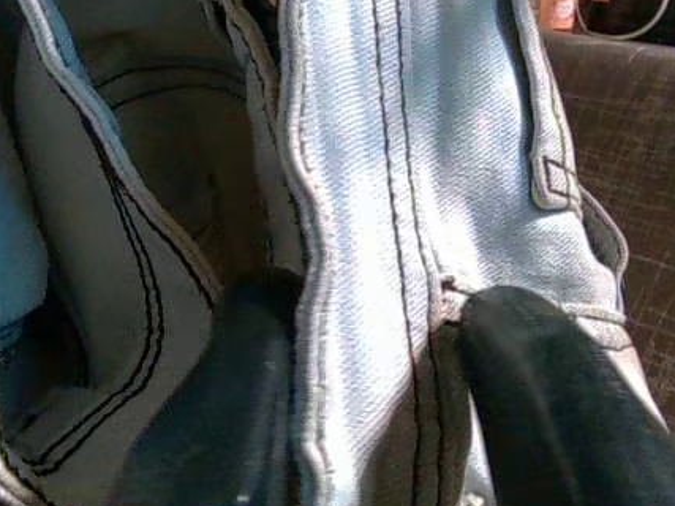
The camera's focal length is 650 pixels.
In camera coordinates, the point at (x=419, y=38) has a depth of 113 millimeters.
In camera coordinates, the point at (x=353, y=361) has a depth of 83 millimeters.
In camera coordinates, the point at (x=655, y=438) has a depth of 63 millimeters.
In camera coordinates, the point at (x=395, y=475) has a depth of 88 millimeters.
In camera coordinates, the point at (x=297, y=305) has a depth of 83 millimeters.
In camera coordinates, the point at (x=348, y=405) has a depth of 80 millimeters.
